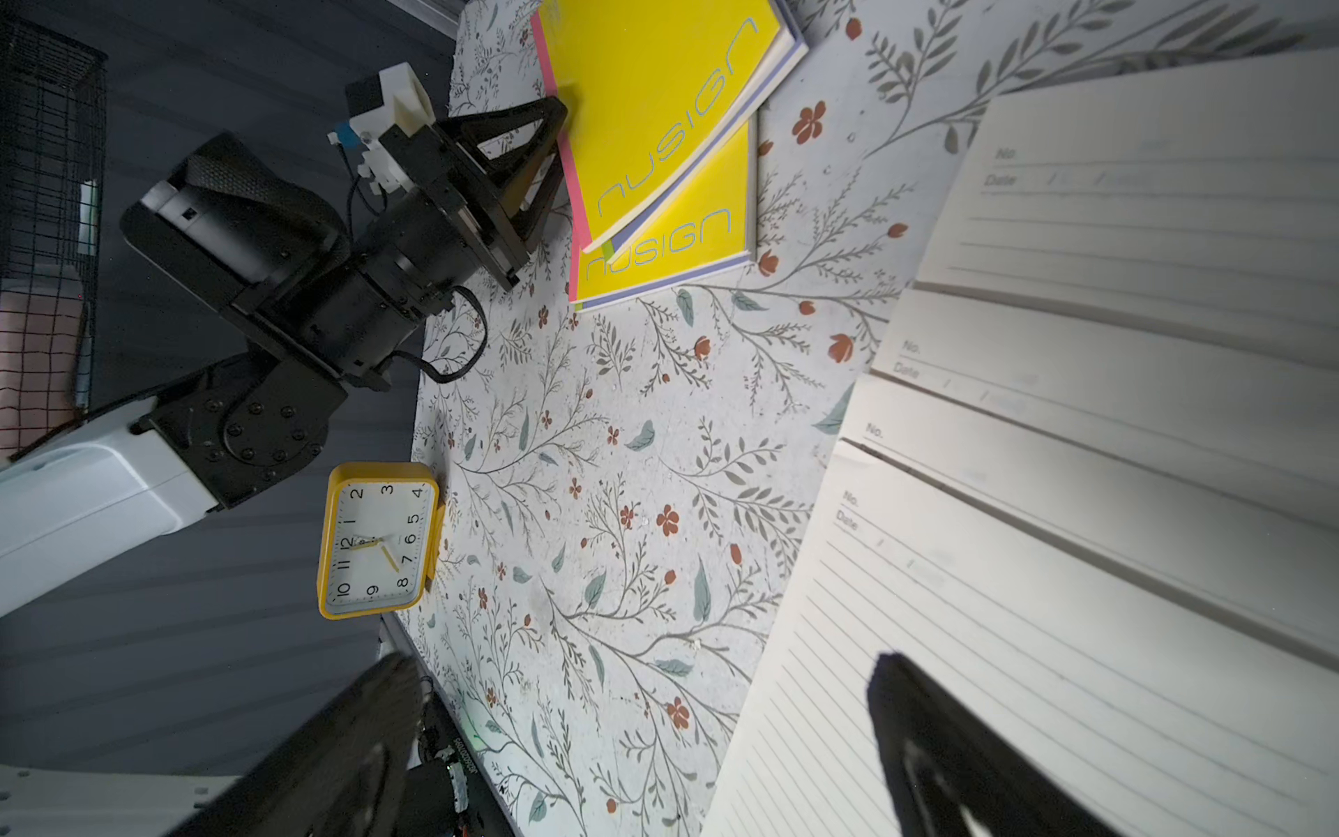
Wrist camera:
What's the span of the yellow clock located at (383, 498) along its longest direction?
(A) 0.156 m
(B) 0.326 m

A

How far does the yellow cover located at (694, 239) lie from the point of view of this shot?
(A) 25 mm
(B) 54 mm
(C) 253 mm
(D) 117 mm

C

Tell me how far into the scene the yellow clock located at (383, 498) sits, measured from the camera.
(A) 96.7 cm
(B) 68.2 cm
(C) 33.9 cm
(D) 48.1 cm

D

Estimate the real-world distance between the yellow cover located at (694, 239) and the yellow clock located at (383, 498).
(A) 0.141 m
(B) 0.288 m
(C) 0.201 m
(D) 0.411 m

D

